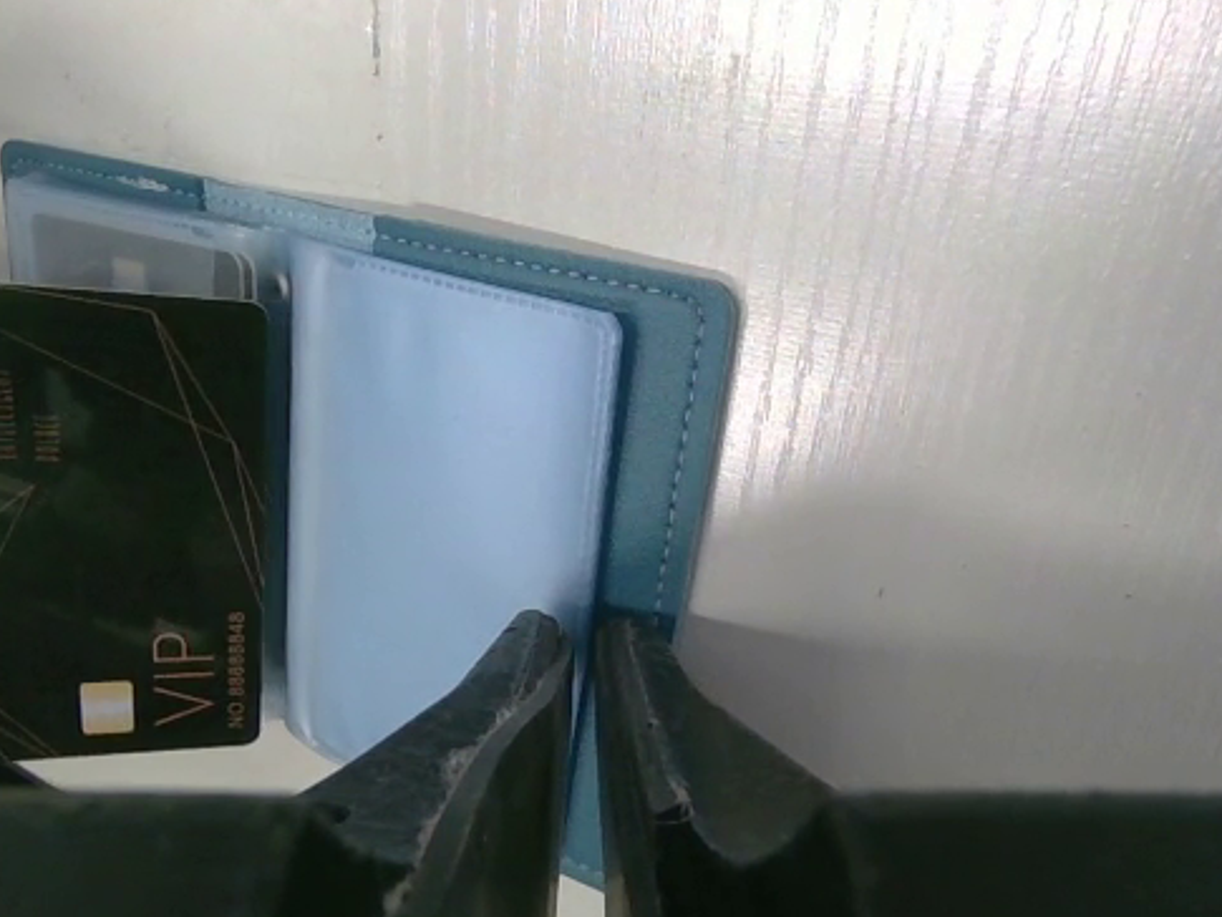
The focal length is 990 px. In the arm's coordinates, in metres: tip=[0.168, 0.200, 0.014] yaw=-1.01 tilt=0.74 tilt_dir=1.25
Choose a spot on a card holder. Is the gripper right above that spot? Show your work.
Card holder: pixel (462, 510)
Spot straight below the gripper: (601, 625)
Error right in the image ~ -0.026 m
Error up in the image ~ 0.014 m
Image right, in the arm's axes = (cos(yaw), sin(yaw)) = (cos(-1.01), sin(-1.01)) = (0.532, -0.847)
Image up, in the arm's axes = (-sin(yaw), cos(yaw)) = (0.847, 0.532)
Move = error right * image right + error up * image up = -0.026 * (0.532, -0.847) + 0.014 * (0.847, 0.532) = (-0.002, 0.029) m
New position = tip + move = (0.168, 0.200) + (-0.002, 0.029) = (0.166, 0.229) m
Length of the move = sqrt((-0.002)**2 + 0.029**2) = 0.029 m
Lined up (within 0.02 m)? 0.029 >= 0.02, so no
